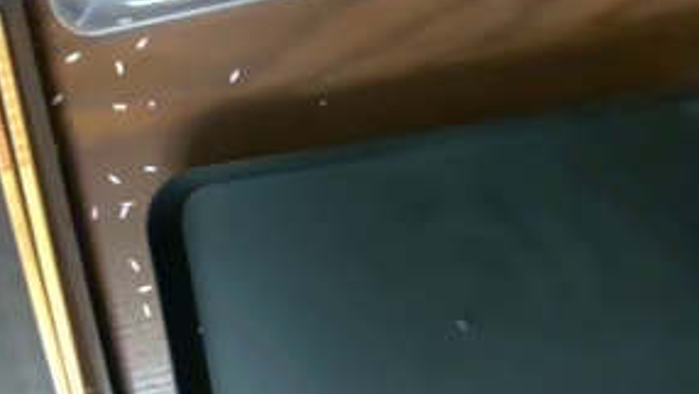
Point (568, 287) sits 0.383 metres from the camera.
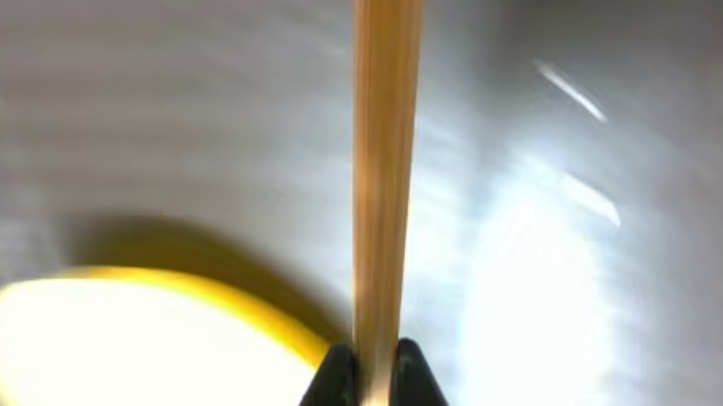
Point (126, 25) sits 0.148 metres from the camera.
